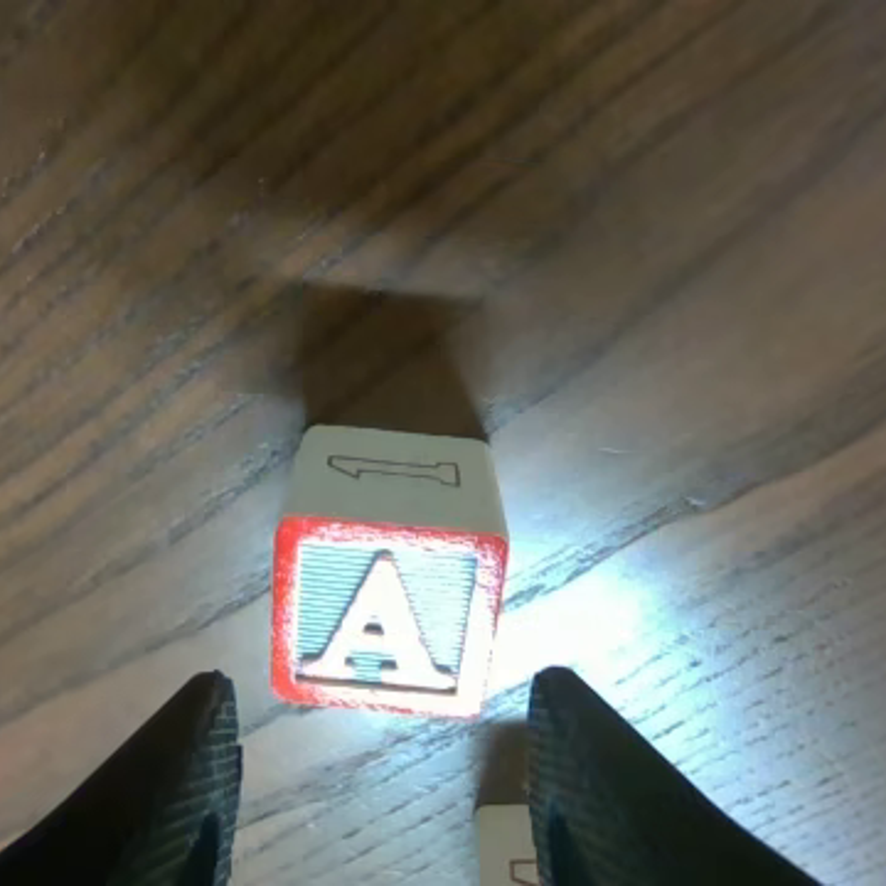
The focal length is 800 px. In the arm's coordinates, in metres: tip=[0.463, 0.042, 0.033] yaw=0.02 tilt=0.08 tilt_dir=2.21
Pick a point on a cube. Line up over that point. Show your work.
Cube: pixel (390, 554)
Going straight down, the gripper lands at: (377, 662)
Gap right in the image ≈ 0.001 m
Gap up in the image ≈ 0.017 m
Image right, in the arm's axes = (cos(yaw), sin(yaw)) = (cos(0.02), sin(0.02)) = (1.000, 0.020)
Image up, in the arm's axes = (-sin(yaw), cos(yaw)) = (-0.020, 1.000)
Move = gap right · image right + gap up · image up = 0.001 · (1.000, 0.020) + 0.017 · (-0.020, 1.000) = (0.001, 0.017) m
Goal = tip + move = (0.463, 0.042) + (0.001, 0.017) = (0.464, 0.059) m
Distance to move = √(0.001² + 0.017²) = 0.017 m
Already lined up (within 0.02 m)? 0.017 < 0.02, so yes
